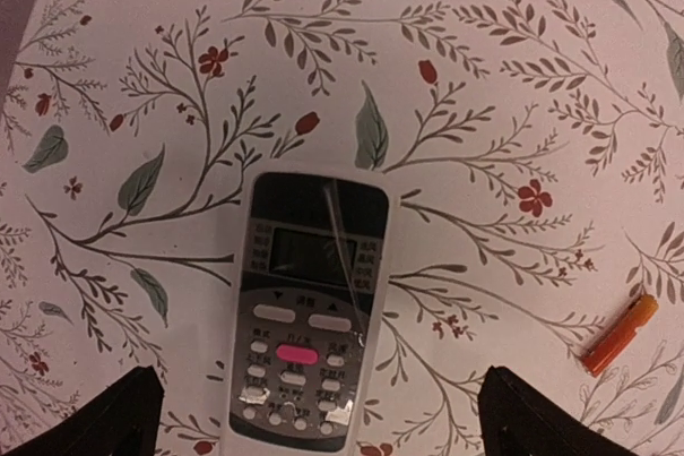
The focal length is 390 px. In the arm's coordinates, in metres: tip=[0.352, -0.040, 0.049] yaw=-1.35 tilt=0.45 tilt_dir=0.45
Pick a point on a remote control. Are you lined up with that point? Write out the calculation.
Remote control: at (313, 274)
Spot straight below the gripper: (330, 353)
Error right in the image ≈ -0.006 m
Error up in the image ≈ 0.027 m
Image right, in the arm's axes = (cos(yaw), sin(yaw)) = (cos(-1.35), sin(-1.35)) = (0.219, -0.976)
Image up, in the arm's axes = (-sin(yaw), cos(yaw)) = (0.976, 0.219)
Move = error right × image right + error up × image up = -0.006 × (0.219, -0.976) + 0.027 × (0.976, 0.219) = (0.025, 0.012) m
Target = tip + move = (0.352, -0.040) + (0.025, 0.012) = (0.377, -0.028) m
Length of the move = √(0.025² + 0.012²) = 0.028 m
Lined up (within 0.02 m)? 0.028 ≥ 0.02, so no
